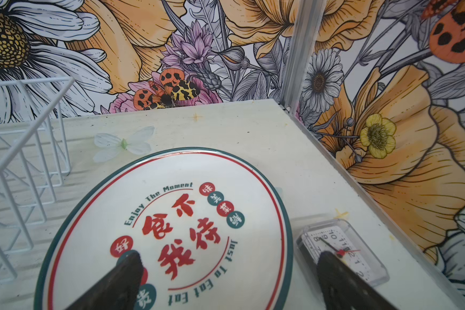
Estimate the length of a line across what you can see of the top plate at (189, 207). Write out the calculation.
True size ≈ 19.9 cm
Edges: (59, 229), (290, 228)
Size in the image = sqrt((290 - 59)^2 + (229 - 228)^2) = 231 px
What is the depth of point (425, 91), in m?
0.220
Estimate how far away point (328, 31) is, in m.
0.347
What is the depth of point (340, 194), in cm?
24.8
